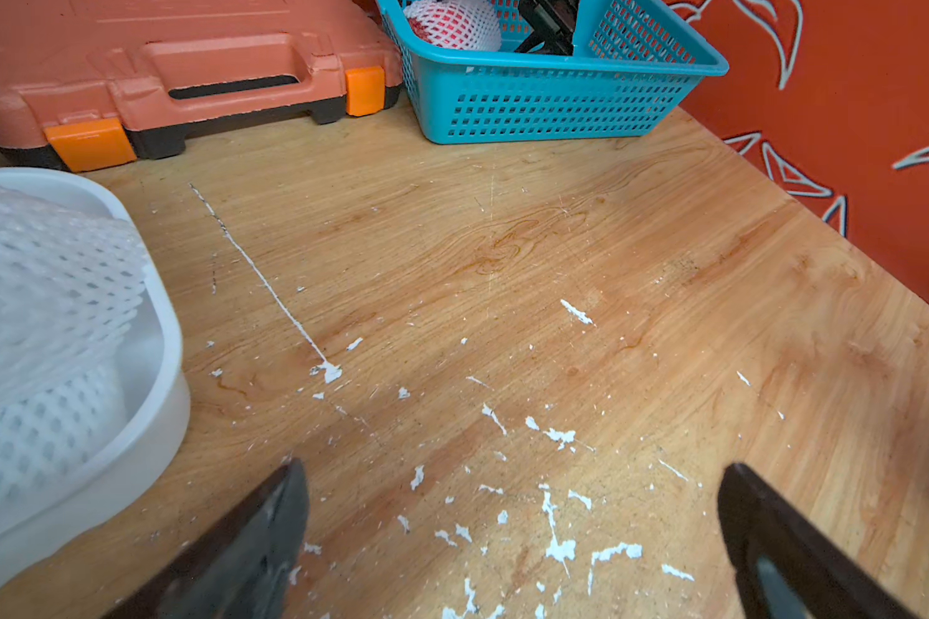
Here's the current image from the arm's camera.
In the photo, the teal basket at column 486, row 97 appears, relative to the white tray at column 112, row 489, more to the right.
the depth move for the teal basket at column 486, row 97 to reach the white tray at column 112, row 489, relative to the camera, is closer
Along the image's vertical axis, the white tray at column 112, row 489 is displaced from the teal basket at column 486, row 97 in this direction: down.
